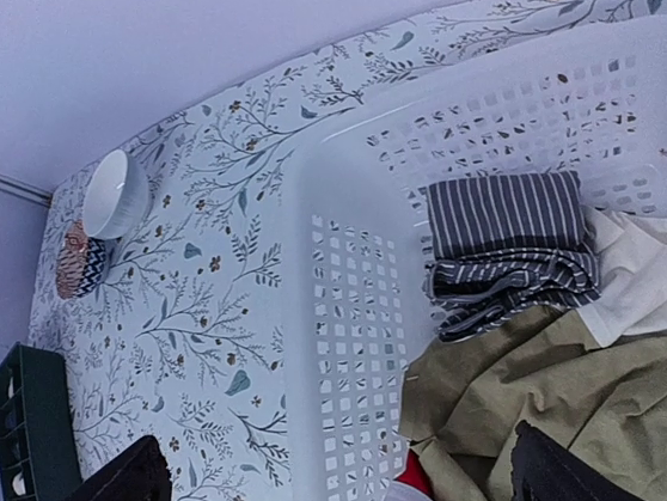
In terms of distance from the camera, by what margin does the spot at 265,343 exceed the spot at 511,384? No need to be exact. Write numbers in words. Six inches
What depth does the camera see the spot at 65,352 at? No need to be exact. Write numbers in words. Twenty-two inches
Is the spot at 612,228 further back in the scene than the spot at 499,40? Nope
